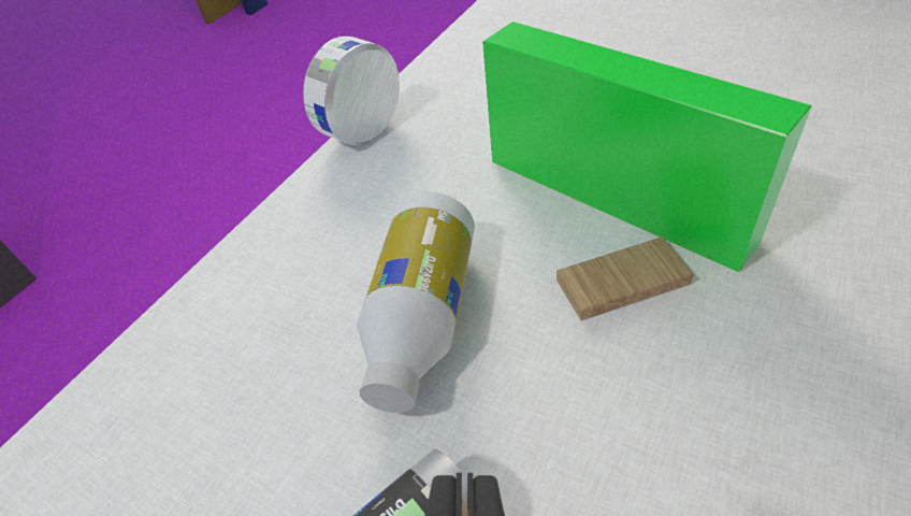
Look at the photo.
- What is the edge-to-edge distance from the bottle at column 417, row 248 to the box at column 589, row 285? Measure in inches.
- 2.3 inches
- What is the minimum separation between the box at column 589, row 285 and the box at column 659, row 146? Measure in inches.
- 0.3 inches
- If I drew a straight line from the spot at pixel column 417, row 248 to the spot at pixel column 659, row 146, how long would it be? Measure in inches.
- 6.3 inches
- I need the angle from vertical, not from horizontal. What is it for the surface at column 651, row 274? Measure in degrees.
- 90°
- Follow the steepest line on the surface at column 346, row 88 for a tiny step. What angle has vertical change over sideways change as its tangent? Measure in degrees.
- 90°
